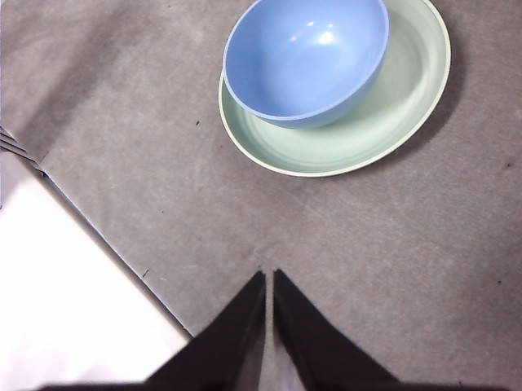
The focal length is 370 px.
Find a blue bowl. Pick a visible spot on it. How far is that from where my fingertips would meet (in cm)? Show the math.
Where the fingertips would meet: pixel (270, 282), depth ≈ 12.3 cm
Blue bowl: pixel (303, 59), depth ≈ 35.5 cm
Forward = object depth - fingertip depth = 35.5 - 12.3 = 23.2 cm
Right of the fingertips ≈ 3.4 cm
Down from the fingertips ≈ -16.0 cm
Distance = sqrt(forward^2 + right^2 + down^2) = sqrt(23.2^2 + 3.4^2 + (-16.0)^2) = 28.4 cm
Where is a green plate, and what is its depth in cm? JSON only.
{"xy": [404, 94], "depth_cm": 30.7}
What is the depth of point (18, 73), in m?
0.534
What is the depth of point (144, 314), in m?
0.334
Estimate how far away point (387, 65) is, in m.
0.328
